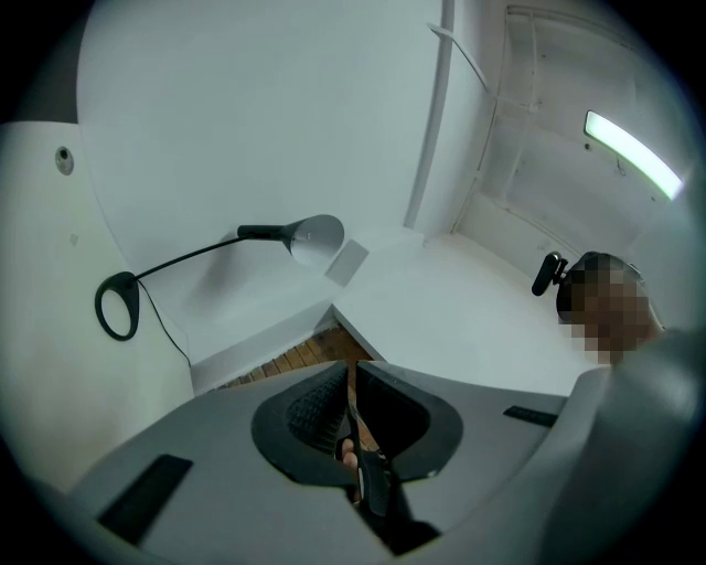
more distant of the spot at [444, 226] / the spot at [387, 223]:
spot at [444, 226]
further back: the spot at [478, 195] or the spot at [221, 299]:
spot at [478, 195]
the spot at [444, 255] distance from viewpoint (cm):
119
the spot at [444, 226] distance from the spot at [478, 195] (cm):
52
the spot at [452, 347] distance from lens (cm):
62
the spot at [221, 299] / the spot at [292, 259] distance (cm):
32
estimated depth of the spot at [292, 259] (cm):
65
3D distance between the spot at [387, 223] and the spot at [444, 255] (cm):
59
